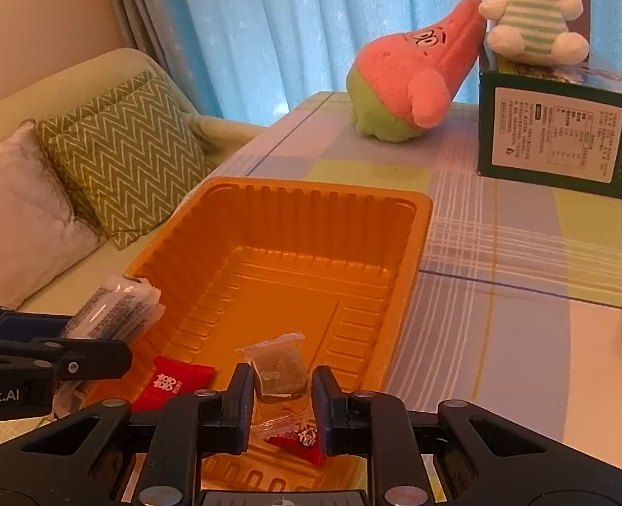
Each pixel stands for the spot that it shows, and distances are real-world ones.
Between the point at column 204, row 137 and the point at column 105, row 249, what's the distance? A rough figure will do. ~455 mm
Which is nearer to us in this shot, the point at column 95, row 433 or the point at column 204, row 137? the point at column 95, row 433
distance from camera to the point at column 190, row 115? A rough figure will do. ~1254 mm
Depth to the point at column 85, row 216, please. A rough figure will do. ~1064 mm
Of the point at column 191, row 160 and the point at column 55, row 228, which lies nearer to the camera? the point at column 55, row 228
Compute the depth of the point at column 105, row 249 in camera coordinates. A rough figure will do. ~1053 mm
